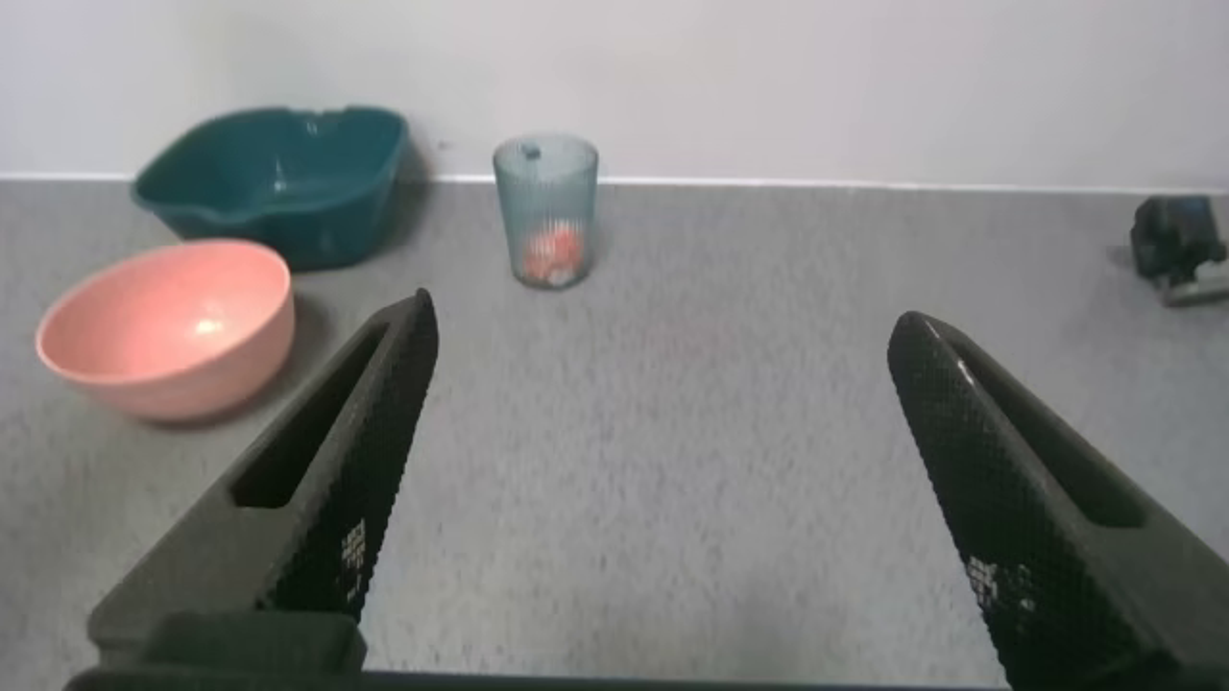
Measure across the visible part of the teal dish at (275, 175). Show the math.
Physical size ≈ 20.8 cm
Edges: (133, 189), (392, 189)
Apparent size = 392 − 133 = 259 px
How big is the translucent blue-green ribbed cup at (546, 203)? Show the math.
Physical size ≈ 13.1 cm
Edges: (546, 135), (546, 286)
Apparent size = 286 − 135 = 151 px
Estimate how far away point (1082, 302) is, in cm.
54.3
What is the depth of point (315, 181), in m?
0.65
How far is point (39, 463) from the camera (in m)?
0.40
